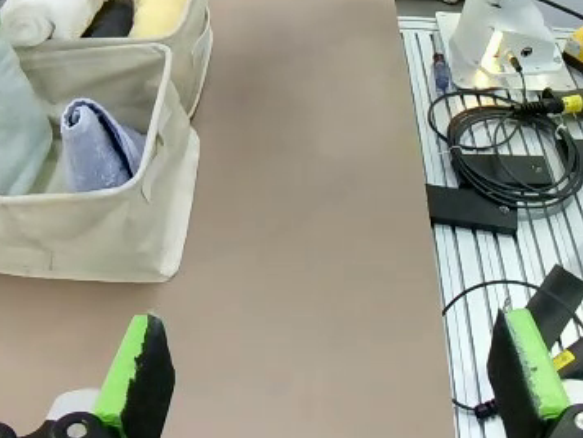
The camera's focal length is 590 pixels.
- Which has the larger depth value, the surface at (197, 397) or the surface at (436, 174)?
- the surface at (436, 174)
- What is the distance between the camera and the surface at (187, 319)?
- 56.3cm
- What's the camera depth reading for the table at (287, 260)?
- 60.8cm
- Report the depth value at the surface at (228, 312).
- 57.0cm
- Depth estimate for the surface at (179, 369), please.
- 53.1cm
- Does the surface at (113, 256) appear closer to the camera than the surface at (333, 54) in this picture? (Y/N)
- Y
